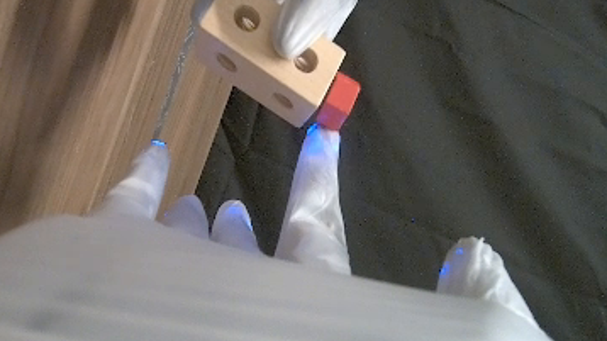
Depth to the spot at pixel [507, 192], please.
The camera is 27.0 inches from the spot at pixel [507, 192].
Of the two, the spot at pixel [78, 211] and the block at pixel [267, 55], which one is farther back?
The spot at pixel [78, 211] sits farther back.
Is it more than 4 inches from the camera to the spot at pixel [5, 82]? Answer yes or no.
Yes
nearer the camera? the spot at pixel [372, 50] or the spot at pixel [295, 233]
The spot at pixel [295, 233] sits closer.
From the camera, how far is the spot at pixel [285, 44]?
That's 6.2 inches.
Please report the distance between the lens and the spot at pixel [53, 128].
The depth is 9.2 inches.
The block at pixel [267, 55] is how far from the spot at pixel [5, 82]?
Somewhere around 5.6 inches.
